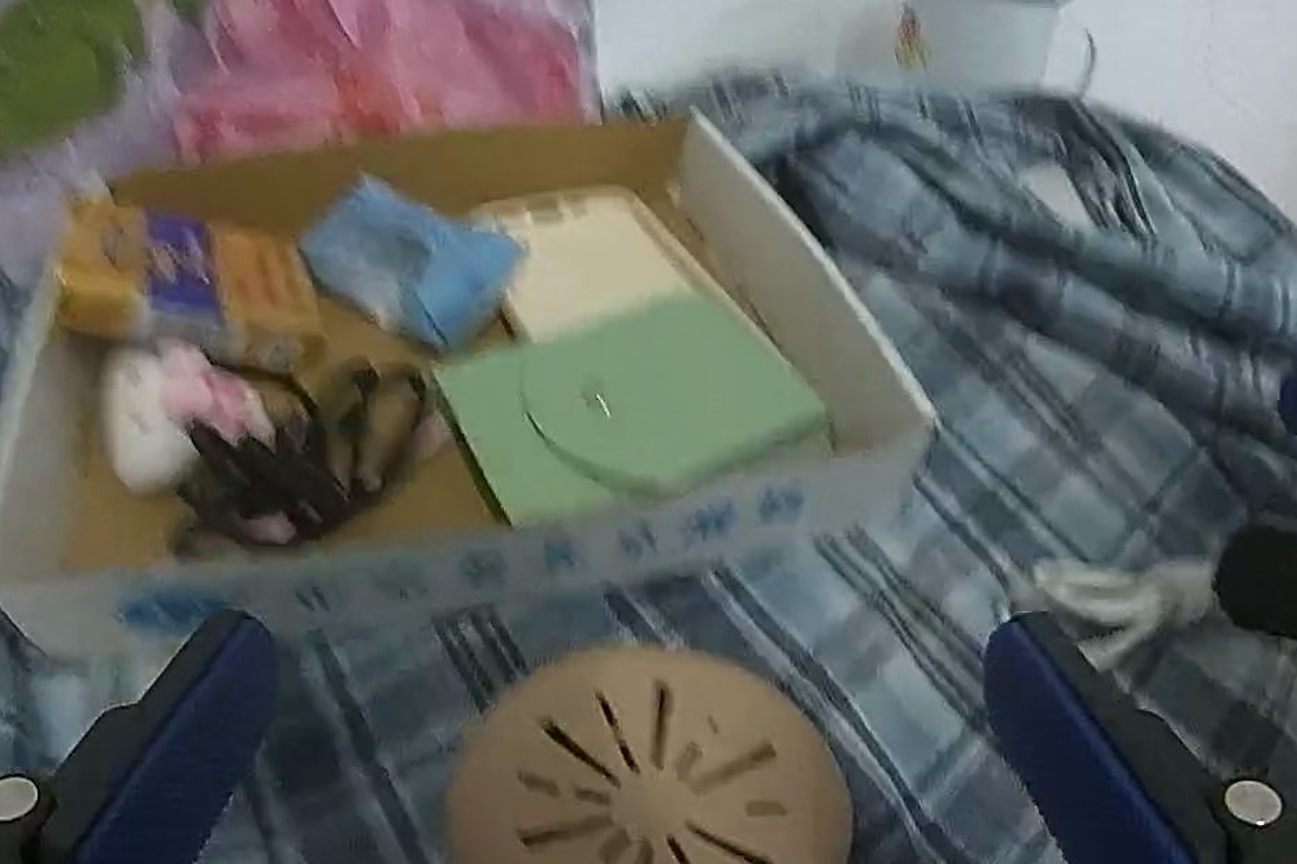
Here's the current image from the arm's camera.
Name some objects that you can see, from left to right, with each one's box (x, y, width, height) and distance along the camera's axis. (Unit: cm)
1. white and pink toy: [101, 342, 173, 153]; 20.9 cm
2. black cable: [172, 363, 267, 193]; 23.5 cm
3. blue plastic packet: [299, 176, 225, 175]; 25.5 cm
4. beige notebook: [474, 188, 265, 154]; 31.5 cm

